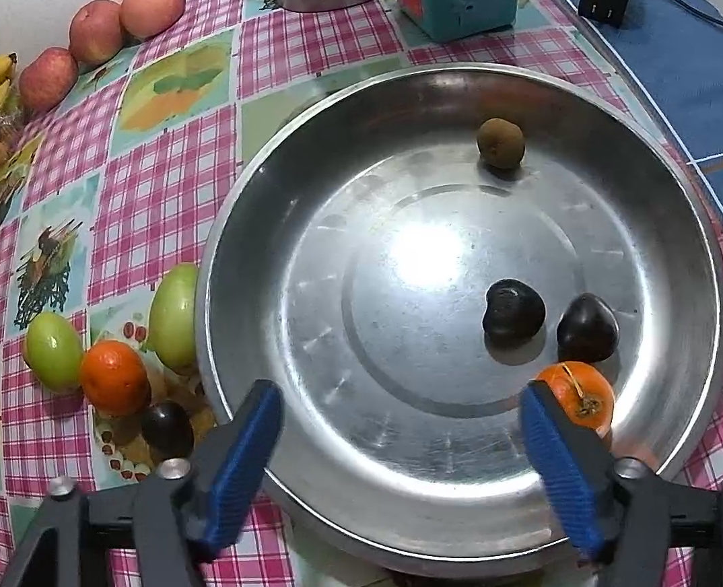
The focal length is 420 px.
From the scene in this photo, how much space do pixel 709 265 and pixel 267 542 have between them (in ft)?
0.76

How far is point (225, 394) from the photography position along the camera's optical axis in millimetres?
159

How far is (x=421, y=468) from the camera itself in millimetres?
161

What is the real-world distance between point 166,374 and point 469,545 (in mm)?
169

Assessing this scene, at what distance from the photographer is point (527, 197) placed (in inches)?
7.61

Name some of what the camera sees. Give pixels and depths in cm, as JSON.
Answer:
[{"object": "pan", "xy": [636, 141], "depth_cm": 15.7}]

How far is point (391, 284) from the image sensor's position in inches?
7.60

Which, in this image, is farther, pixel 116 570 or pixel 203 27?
pixel 203 27

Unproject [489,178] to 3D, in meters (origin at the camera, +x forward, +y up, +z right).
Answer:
(0.201, 0.060, 0.066)

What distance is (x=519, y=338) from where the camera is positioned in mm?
161

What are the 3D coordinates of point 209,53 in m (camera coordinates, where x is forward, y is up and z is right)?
(0.296, 0.204, -0.136)

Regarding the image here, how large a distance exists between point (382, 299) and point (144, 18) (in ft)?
1.29

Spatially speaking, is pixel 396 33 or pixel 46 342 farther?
pixel 396 33

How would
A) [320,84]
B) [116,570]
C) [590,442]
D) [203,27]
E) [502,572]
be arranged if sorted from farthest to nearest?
[203,27] > [320,84] > [116,570] > [502,572] > [590,442]

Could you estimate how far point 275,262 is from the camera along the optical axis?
0.20 m

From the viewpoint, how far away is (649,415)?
135 mm

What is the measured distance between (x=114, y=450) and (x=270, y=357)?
119 millimetres

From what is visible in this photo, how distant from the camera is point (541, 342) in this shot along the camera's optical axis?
168 millimetres
